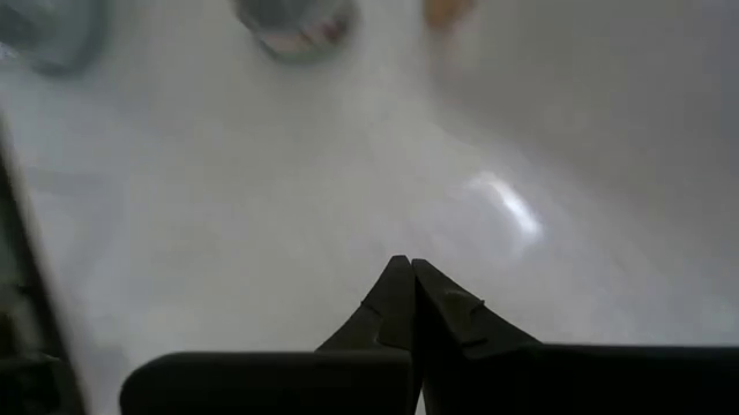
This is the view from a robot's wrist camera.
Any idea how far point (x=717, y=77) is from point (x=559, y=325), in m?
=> 0.181 m.
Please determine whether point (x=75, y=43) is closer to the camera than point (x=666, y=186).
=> No.
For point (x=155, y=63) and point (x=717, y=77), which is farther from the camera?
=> Point (x=155, y=63).
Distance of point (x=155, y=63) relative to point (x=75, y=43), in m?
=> 0.070 m.
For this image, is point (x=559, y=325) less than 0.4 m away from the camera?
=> Yes.
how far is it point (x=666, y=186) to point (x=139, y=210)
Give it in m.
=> 0.361 m.
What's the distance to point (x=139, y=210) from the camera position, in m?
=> 0.285 m.
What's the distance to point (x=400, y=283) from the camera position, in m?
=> 0.086 m.
